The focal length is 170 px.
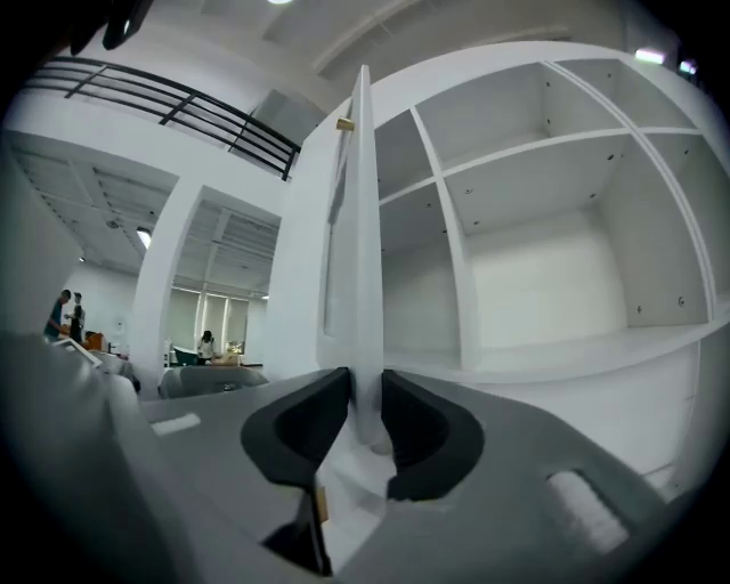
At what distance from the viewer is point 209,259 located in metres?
2.44

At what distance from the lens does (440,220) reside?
364mm

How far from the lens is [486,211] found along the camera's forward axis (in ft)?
1.03

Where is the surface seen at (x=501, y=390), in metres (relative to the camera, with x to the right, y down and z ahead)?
(0.299, 0.223, 0.291)

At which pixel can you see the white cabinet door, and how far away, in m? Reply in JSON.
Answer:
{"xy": [362, 228], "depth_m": 0.115}

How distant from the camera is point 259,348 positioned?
5307mm

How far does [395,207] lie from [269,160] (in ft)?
7.33

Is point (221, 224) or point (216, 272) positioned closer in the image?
point (221, 224)

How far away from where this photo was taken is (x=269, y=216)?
4.653ft

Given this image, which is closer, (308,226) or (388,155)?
(388,155)

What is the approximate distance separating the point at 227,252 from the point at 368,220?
3221mm

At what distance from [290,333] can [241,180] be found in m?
1.37

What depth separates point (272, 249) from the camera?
239.4cm

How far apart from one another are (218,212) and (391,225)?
2.02 meters

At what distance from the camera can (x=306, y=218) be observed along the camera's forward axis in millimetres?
1061

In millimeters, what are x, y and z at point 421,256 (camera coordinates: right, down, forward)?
(165, -99, 491)

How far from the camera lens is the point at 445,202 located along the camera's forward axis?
232 millimetres
